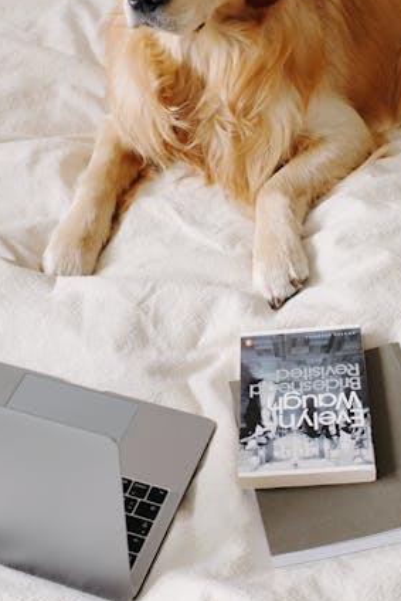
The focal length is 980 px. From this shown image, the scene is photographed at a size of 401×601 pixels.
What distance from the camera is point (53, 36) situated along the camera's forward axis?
203 cm

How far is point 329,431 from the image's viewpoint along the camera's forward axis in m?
1.17

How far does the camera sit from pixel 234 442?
1.19 meters

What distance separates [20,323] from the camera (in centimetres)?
136

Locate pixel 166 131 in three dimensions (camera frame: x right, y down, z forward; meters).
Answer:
(-0.06, -0.30, 1.71)

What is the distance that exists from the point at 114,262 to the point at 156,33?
0.42m

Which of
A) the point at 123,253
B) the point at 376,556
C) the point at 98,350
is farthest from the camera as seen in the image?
the point at 123,253

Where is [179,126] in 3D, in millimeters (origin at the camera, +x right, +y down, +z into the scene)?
(-38, -308, 1721)

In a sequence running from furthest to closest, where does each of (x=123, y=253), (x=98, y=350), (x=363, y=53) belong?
1. (x=363, y=53)
2. (x=123, y=253)
3. (x=98, y=350)

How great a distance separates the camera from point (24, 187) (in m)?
1.68

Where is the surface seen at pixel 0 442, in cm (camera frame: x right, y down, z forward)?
(-18, 13, 91)

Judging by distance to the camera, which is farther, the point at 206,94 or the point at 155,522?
the point at 206,94

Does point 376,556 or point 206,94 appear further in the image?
point 206,94

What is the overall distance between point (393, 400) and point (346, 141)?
668 mm

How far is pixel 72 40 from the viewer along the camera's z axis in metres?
2.02

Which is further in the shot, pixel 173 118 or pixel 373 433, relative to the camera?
pixel 173 118

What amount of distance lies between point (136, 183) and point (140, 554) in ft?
2.69

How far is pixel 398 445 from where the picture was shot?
45.7 inches

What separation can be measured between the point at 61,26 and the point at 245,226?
73 cm

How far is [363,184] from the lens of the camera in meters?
1.57

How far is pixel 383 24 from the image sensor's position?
1.89 metres

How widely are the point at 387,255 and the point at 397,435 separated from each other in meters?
0.30

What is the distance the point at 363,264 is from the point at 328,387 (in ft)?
0.77
